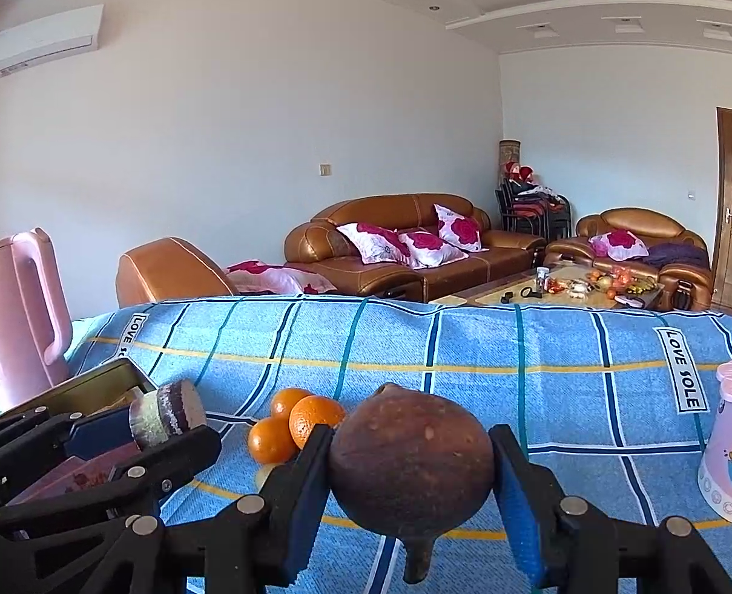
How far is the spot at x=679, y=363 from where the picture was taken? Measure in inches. 9.2
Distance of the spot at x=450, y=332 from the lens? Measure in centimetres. 32.6
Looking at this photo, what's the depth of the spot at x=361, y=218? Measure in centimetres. 270.0
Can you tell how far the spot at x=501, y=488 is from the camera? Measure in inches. 3.4
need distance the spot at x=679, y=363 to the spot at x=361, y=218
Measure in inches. 101.0
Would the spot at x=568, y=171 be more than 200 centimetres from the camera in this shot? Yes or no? yes
